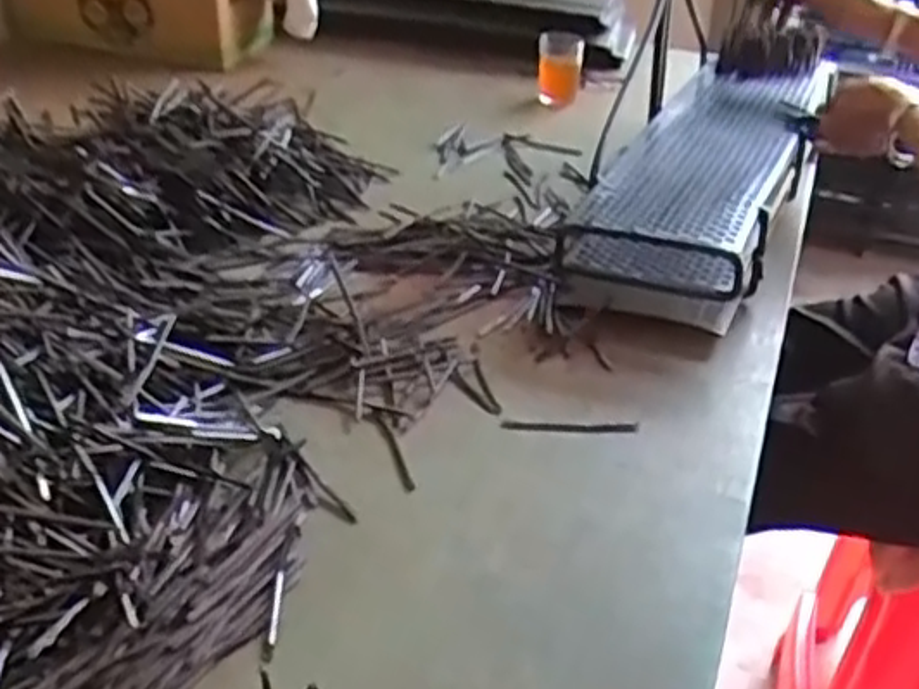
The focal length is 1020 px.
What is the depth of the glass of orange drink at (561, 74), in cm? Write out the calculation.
Edge pixels: (561, 32), (560, 108)
Actual span ≈ 9.7 cm
Span in the image = √((561 − 560)² + (108 − 32)²) = 76 px
Distance from the camera = focal length × actual span ÷ span in the image = 1020 × 9.7 ÷ 76 = 130.2 cm
